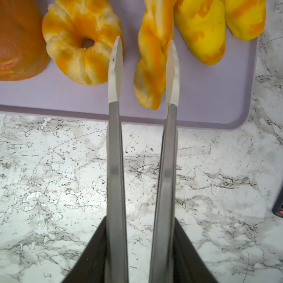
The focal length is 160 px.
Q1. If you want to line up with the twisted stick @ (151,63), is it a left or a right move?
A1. right

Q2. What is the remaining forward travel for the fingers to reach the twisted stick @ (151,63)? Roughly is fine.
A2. around 12 cm

